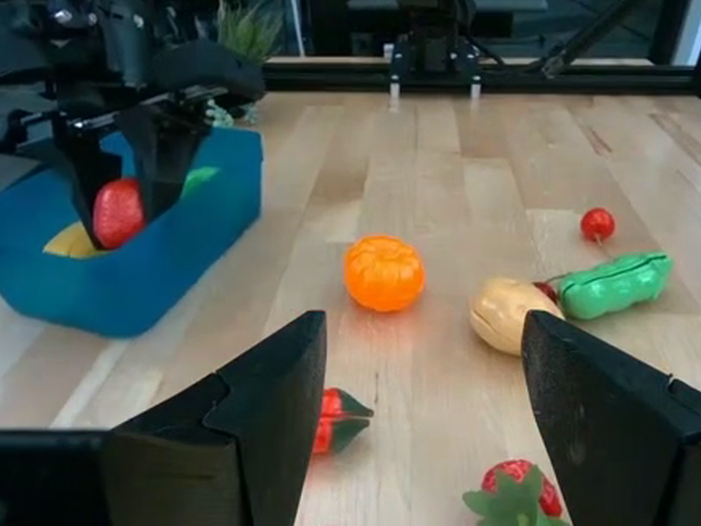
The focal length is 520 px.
Which side of the yellow pear-shaped toy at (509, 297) is the inner side, facing the orange at (384, 271), in the image, right or left? Format: JSON
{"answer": "left"}

If the orange at (384, 271) should be pushed toward the strawberry at (515, 499), do the fingers go on its left or right side in the camera image? Format: JSON
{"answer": "left"}

If the gripper ignored the item closer to the image's top edge, which of the strawberry at (515, 499) or the yellow pear-shaped toy would it pick? Format: JSON
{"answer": "the strawberry"}

Would turning the camera left swing it away from or toward the yellow pear-shaped toy? Format: JSON
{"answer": "away from"}

From the camera's perspective, if the gripper moves sideways to knock the strawberry at (515, 499) aside, is the gripper side closest to the strawberry at (515, 499) its left or right? Format: JSON
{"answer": "right"}

If you crop this photo from the top edge downward, is the orange at (384, 271) the last of the two to be cut away, compared with the strawberry at (515, 499)? Format: JSON
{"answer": "no"}

